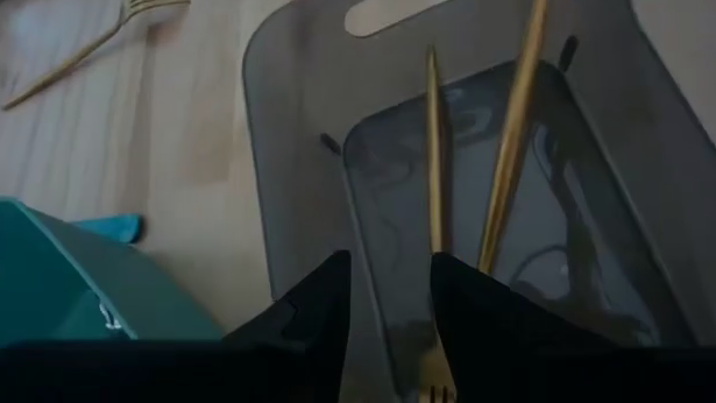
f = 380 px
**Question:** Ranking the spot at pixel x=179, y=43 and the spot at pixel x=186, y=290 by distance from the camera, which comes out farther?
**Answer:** the spot at pixel x=179, y=43

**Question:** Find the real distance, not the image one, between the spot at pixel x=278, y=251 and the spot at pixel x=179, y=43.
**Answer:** 19 centimetres

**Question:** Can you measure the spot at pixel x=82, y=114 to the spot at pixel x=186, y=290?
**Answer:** 20 centimetres

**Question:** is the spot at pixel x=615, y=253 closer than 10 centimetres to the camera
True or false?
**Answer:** false

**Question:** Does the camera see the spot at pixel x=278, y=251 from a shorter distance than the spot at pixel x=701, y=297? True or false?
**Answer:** false

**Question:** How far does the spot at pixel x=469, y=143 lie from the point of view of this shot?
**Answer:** 19 centimetres

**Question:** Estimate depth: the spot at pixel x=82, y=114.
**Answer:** 31 centimetres

